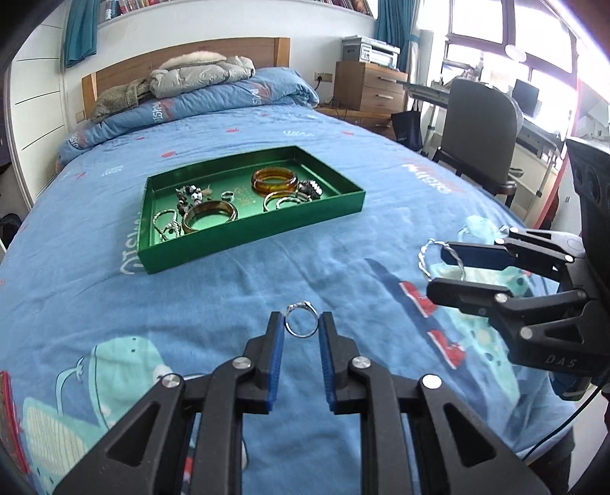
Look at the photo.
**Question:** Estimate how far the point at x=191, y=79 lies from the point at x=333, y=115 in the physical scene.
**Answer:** 1010 mm

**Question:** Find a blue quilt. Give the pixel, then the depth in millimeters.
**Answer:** x=190, y=103, 915 mm

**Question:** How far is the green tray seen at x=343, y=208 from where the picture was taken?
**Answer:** 309 mm

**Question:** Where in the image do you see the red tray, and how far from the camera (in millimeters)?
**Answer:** not in the image

